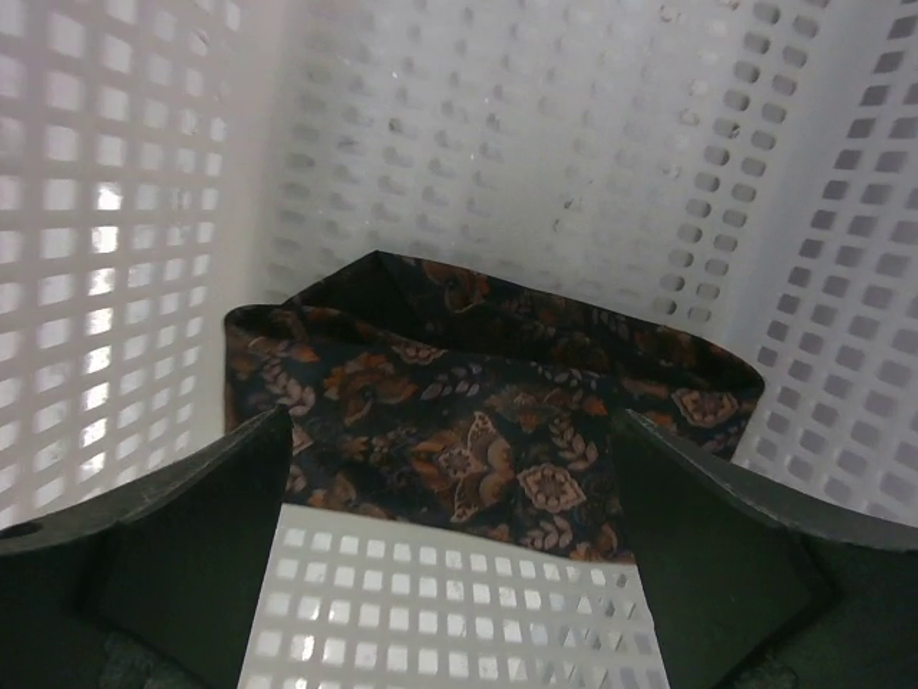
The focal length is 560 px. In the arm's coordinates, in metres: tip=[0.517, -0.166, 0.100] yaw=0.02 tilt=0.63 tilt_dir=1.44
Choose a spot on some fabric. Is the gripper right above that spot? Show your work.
Fabric: pixel (451, 394)
Going straight down, the gripper lands at: (442, 398)
Offset right in the picture: about 0.003 m
Offset up in the picture: about 0.002 m
Picture right, in the arm's axes = (cos(yaw), sin(yaw)) = (cos(0.02), sin(0.02)) = (1.000, 0.020)
Picture up, in the arm's axes = (-sin(yaw), cos(yaw)) = (-0.020, 1.000)
Move = offset right * picture right + offset up * picture up = 0.003 * (1.000, 0.020) + 0.002 * (-0.020, 1.000) = (0.003, 0.002) m
New position = tip + move = (0.517, -0.166) + (0.003, 0.002) = (0.520, -0.164) m
Distance to move = sqrt(0.003^2 + 0.002^2) = 0.004 m
Lined up (within 0.02 m)? 0.004 < 0.02, so yes
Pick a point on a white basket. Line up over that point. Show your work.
White basket: pixel (696, 165)
Going straight down, the gripper lands at: (442, 398)
Offset right in the picture: about 0.098 m
Offset up in the picture: about 0.070 m
Picture right, in the arm's axes = (cos(yaw), sin(yaw)) = (cos(0.02), sin(0.02)) = (1.000, 0.020)
Picture up, in the arm's axes = (-sin(yaw), cos(yaw)) = (-0.020, 1.000)
Move = offset right * picture right + offset up * picture up = 0.098 * (1.000, 0.020) + 0.070 * (-0.020, 1.000) = (0.097, 0.072) m
New position = tip + move = (0.517, -0.166) + (0.097, 0.072) = (0.614, -0.094) m
Distance to move = sqrt(0.097^2 + 0.072^2) = 0.121 m
Lined up before the move (within 0.02 m)? 0.121 >= 0.02, so no
